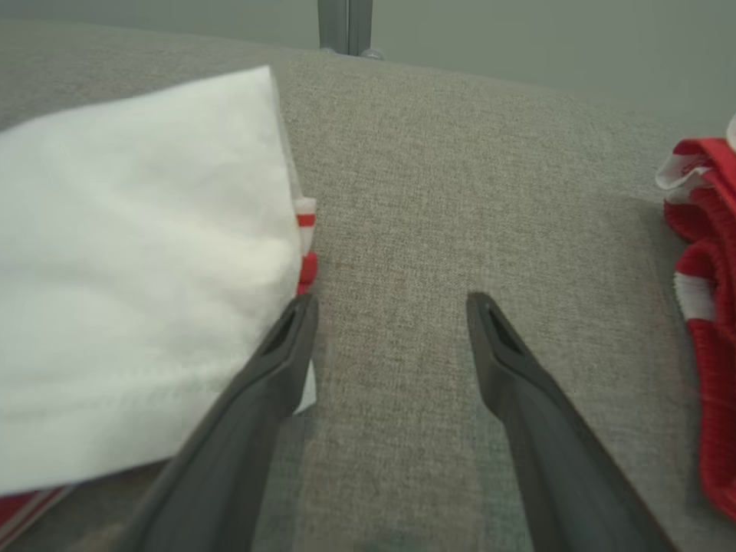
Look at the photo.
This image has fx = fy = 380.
Can you tell how far the spot at 679,355 is from the camera?
~4.7 in.
Depth estimate for the spot at 495,477, please.
~3.7 in.
What's the 3D distance the sleeve seen at 80,291 to the spot at 385,326?
~3.0 in.
Say the depth of the sleeve seen at 80,291.
~2.7 in.
